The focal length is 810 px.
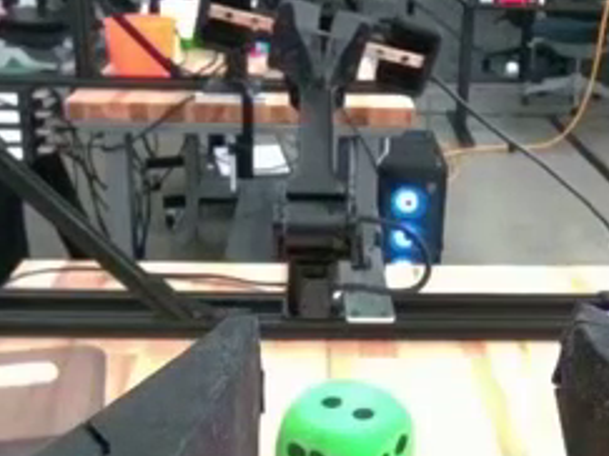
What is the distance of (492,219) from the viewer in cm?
314.8

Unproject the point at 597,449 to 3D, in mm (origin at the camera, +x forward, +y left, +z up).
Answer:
(91, -33, -25)

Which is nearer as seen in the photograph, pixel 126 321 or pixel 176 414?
pixel 176 414

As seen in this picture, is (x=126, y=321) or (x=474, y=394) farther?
(x=126, y=321)

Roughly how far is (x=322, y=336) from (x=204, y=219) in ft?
7.17

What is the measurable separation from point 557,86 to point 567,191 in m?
1.34

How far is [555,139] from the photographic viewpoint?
162.37 inches

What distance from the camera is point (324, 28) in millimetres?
612

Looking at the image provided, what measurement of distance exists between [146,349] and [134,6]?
4.409 ft

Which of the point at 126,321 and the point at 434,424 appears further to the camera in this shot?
the point at 126,321

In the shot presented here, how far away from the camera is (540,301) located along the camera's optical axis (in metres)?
0.89

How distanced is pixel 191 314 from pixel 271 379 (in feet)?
0.38

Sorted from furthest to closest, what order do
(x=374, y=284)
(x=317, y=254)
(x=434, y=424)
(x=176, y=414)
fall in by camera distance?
(x=374, y=284) > (x=317, y=254) > (x=434, y=424) > (x=176, y=414)

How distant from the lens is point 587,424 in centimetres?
9.3

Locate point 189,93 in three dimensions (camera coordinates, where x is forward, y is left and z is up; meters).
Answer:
(1.724, 0.238, 0.281)

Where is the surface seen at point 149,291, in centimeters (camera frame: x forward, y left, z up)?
(82.1, 15.3, -6.3)

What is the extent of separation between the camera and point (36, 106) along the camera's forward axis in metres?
1.79

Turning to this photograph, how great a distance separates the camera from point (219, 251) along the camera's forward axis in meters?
2.73

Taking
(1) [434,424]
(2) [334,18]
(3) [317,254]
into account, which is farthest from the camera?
(3) [317,254]

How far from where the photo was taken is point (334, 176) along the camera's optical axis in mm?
794

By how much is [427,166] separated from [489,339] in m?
1.54

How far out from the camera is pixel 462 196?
10.982 feet

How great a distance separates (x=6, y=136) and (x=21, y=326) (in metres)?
1.10
